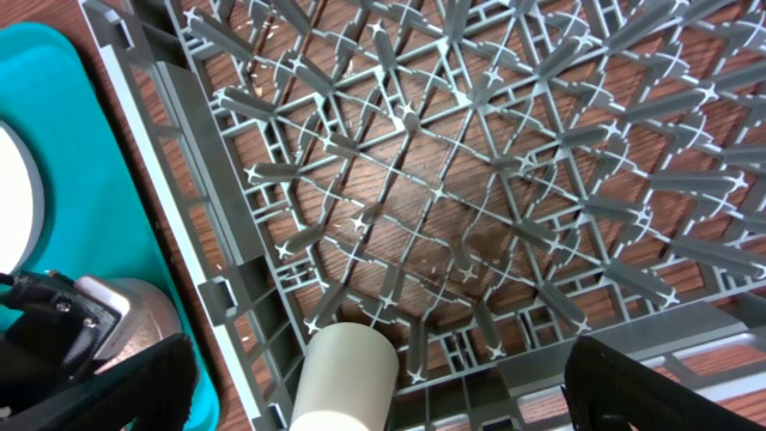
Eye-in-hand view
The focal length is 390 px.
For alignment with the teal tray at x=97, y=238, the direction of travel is left.
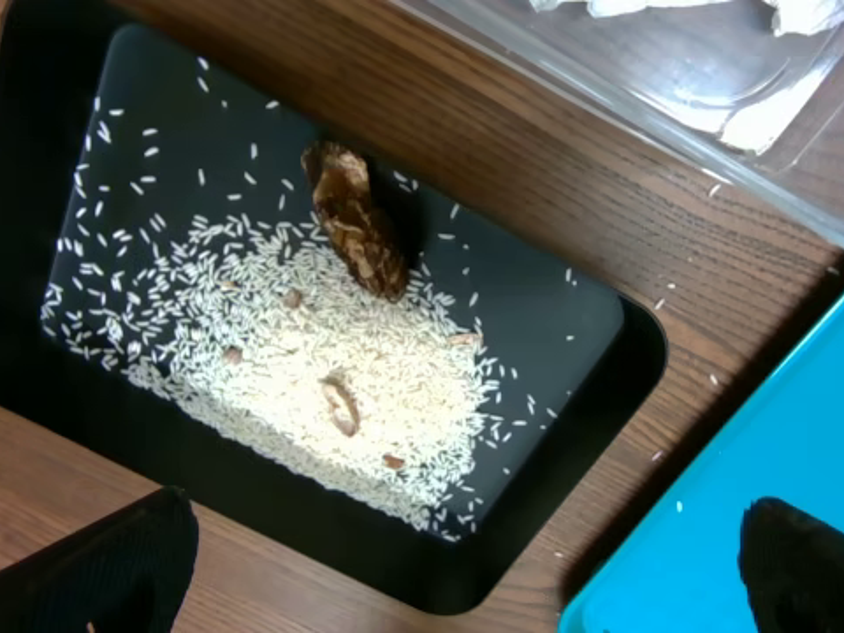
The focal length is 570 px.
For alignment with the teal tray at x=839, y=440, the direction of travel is right.
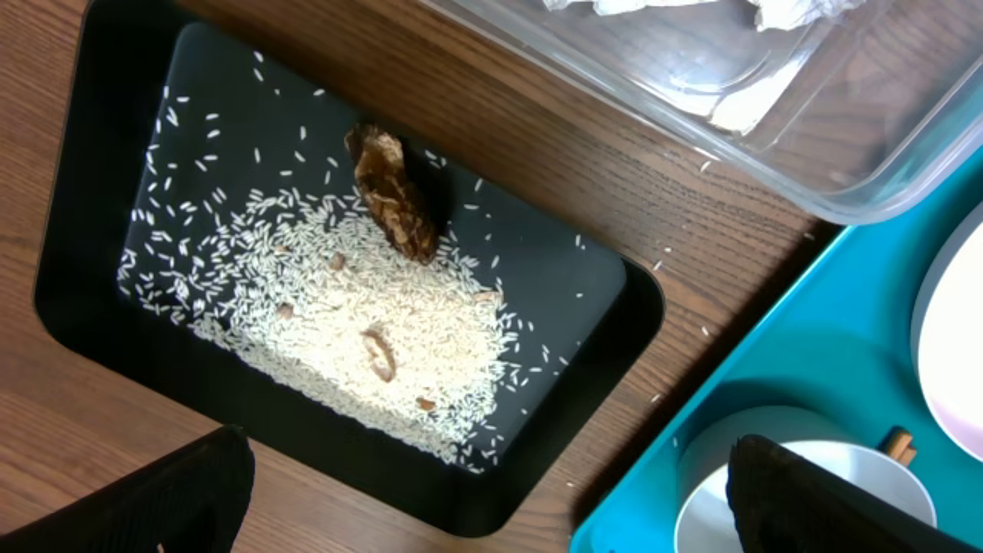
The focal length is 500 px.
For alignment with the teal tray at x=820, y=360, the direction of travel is right.
